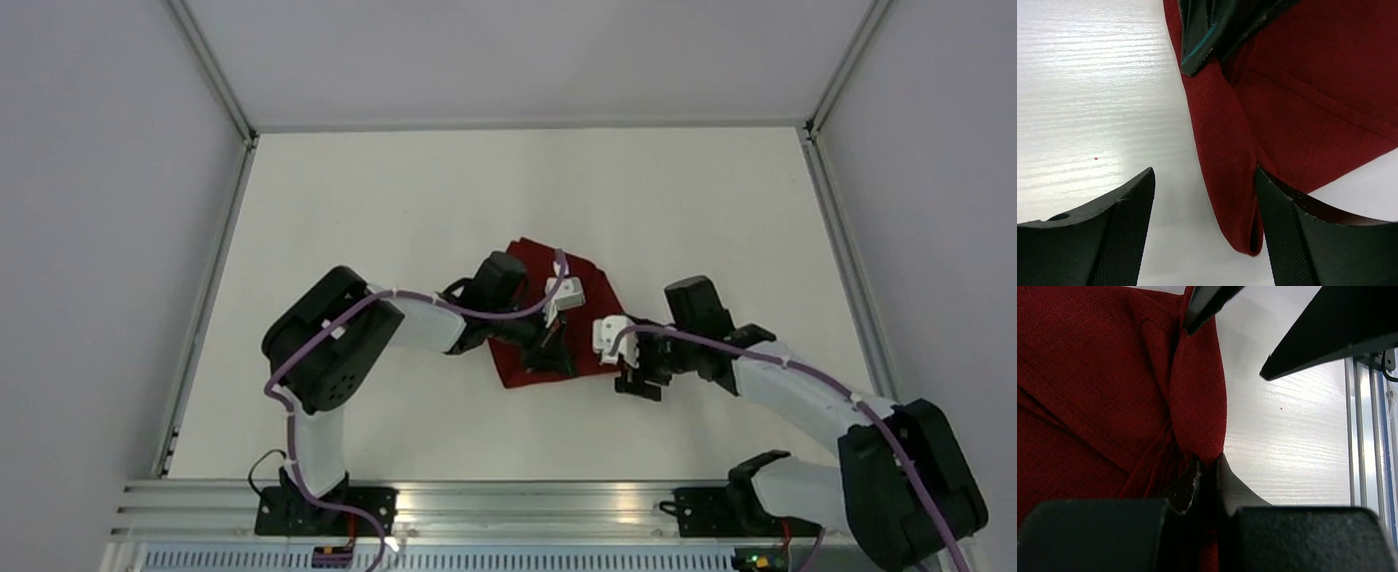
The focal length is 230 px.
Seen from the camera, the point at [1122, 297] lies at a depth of 5.6 inches.
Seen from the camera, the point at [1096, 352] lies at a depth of 5.3 inches.
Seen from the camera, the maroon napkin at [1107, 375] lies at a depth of 5.3 inches.
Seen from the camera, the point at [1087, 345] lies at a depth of 5.2 inches.
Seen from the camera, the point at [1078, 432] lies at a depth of 4.9 inches.
